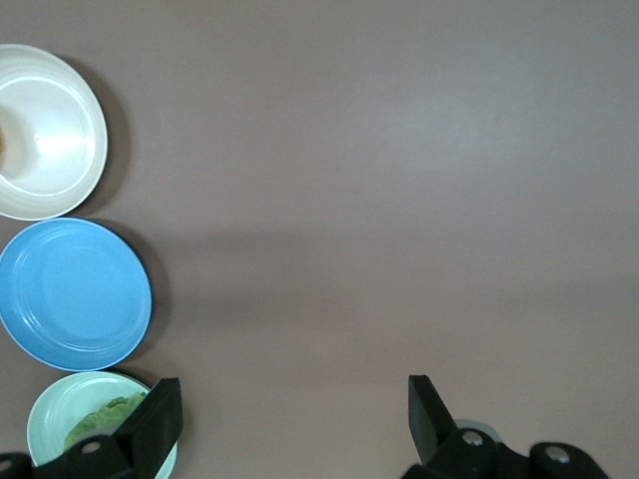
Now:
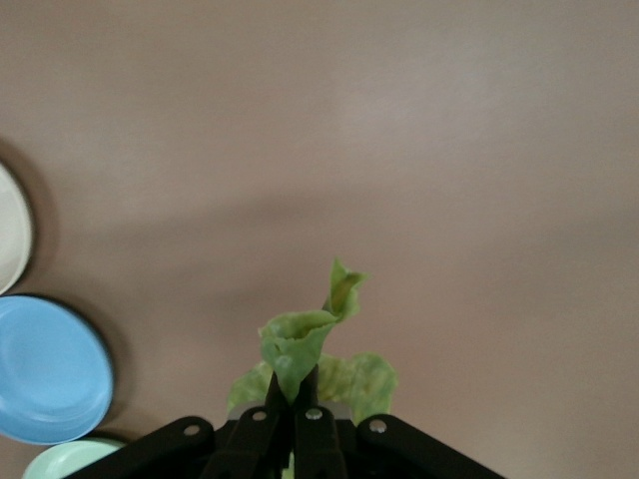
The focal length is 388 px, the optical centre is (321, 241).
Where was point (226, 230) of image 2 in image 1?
[286, 191]
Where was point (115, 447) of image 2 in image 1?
[135, 384]
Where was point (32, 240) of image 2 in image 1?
[102, 171]
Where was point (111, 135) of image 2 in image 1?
[200, 88]
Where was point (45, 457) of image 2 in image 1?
[64, 384]
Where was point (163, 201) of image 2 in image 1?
[234, 156]
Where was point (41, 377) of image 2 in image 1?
[76, 305]
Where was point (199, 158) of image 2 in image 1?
[276, 123]
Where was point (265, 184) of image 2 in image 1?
[330, 156]
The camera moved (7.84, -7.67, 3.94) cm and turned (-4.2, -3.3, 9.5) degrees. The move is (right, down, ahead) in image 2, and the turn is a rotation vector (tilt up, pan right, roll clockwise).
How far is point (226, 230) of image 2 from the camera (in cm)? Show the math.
In image 1: (286, 191)
Lens distortion: small
With the camera's turn undone = (286, 191) rotated by (4.2, 3.3, -9.5) degrees = (298, 167)
Shift in x = 298 − 226 = 72 px
Pixels from centre = 298 − 321 = -23 px
Depth = (focal length × move right − pixels from centre × move ahead) ÷ shift = (388 × 7.84 − (-23) × 3.94) ÷ 72 = (3041.92 − (-90.62)) ÷ 72 = 3132.54 ÷ 72 = 43.5 cm
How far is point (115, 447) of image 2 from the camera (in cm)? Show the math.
In image 1: (135, 384)
Lens distortion: small
With the camera's turn undone = (135, 384) rotated by (4.2, 3.3, -9.5) degrees = (188, 375)
Shift in x = 188 − 115 = 73 px
Pixels from centre = 188 − 321 = -133 px
Depth = (focal length × move right − pixels from centre × move ahead) ÷ shift = (388 × 7.84 − (-133) × 3.94) ÷ 73 = (3041.92 − (-524.02)) ÷ 73 = 3565.94 ÷ 73 = 48.8 cm
